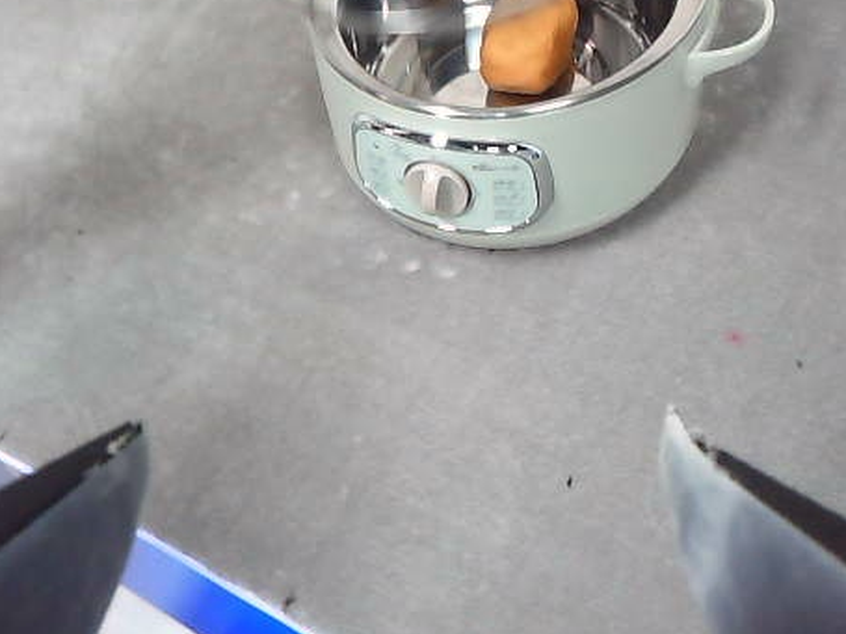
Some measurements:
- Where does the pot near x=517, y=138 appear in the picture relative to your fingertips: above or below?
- Above
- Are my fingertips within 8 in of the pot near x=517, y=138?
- No
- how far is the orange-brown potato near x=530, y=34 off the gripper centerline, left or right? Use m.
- Right: 0.069 m
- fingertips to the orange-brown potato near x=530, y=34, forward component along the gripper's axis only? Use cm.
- 41.9 cm
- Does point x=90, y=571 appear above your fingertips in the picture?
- No
